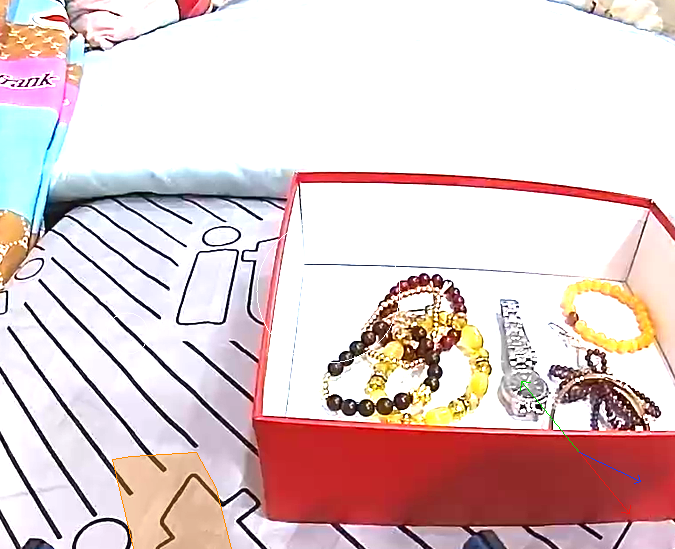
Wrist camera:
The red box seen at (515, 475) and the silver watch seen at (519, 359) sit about 0.10 m from each other.
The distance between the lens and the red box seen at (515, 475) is 0.18 m.
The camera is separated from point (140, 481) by 0.21 m.
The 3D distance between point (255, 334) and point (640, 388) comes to 0.22 m.
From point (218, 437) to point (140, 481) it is 0.04 m.
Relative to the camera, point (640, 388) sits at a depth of 0.26 m.
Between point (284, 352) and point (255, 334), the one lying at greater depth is point (255, 334).
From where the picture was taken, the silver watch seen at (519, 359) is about 0.27 m away.
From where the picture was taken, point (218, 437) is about 0.24 m away.
